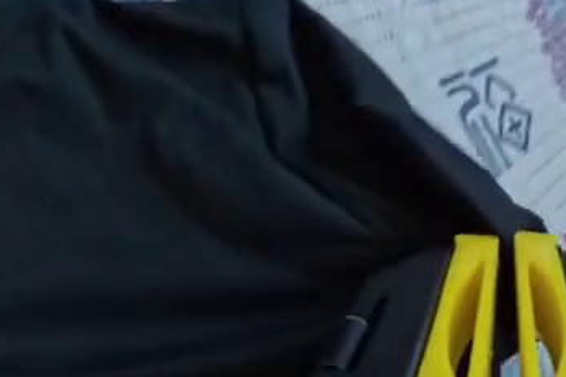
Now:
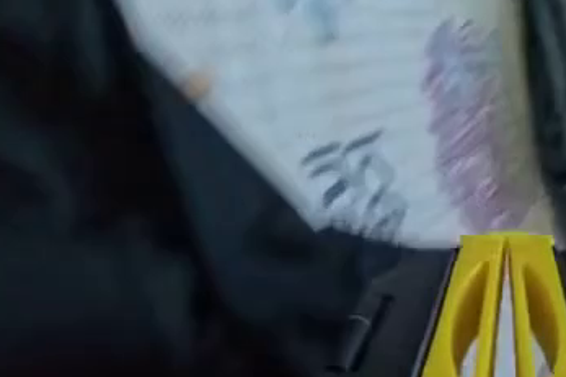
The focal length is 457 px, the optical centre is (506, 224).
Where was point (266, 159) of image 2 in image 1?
[410, 89]
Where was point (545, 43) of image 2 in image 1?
out of view
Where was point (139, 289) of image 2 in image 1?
[328, 177]
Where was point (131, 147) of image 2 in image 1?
[308, 88]
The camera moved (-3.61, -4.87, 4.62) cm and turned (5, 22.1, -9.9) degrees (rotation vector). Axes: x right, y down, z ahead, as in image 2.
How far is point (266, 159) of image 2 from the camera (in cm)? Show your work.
Same point in image 1: (410, 89)
Lens distortion: too large to triangulate
Depth by eye ≈ 19.1 cm
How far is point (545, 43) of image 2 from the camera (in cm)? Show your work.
Same point in image 1: out of view, so can't triangulate
Depth by eye ≈ 51.3 cm
